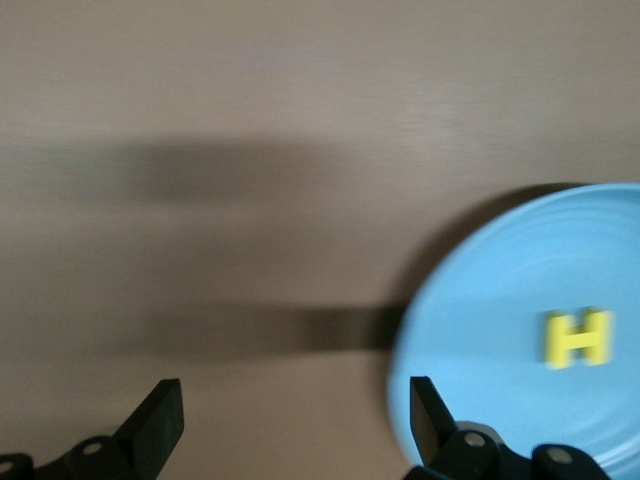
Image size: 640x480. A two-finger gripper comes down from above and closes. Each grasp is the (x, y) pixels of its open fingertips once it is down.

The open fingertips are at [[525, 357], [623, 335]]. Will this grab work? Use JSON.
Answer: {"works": true}

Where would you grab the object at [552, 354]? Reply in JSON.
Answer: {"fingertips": [[527, 341], [623, 334]]}

